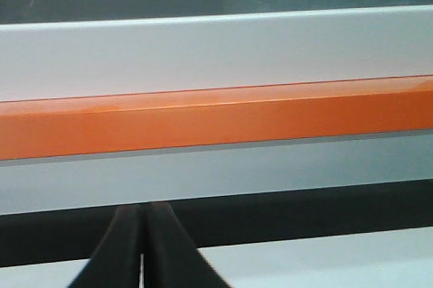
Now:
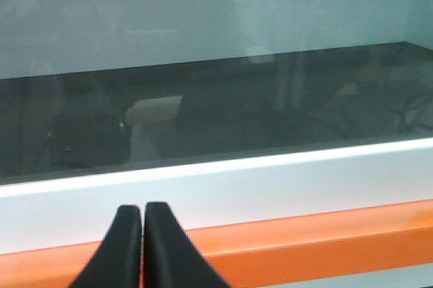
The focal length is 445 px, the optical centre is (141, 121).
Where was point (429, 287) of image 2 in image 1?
out of view
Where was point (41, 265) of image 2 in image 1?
[32, 107]
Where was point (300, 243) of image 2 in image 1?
[303, 97]
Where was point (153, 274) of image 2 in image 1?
on the gripper
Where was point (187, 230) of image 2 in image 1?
[186, 90]
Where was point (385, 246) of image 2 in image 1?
[392, 106]
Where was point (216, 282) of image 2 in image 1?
on the gripper
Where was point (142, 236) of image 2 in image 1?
on the gripper
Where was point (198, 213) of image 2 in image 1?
[198, 71]
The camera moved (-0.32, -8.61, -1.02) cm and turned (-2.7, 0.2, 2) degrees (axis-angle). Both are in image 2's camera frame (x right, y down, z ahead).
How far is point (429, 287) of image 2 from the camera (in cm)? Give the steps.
Same point in image 1: out of view, so can't triangulate
Depth ≈ 27.2 cm
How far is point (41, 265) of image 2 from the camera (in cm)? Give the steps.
Same point in image 1: (32, 107)
Lens distortion: small
Without the rotation = (32, 107) rotated by (2.7, -0.2, -2) degrees = (29, 90)
Shift in y = 90 - 265 = -175 px
Pixels from centre = 90 - 121 = -31 px
Depth = (focal length · move down - pixels from centre · move ahead) / shift = (445 · (-8.61) - (-31) · (-1.02)) / (-175) = (-3831.45 - 31.62) / (-175) = -3863.07 / (-175) = 22.1 cm
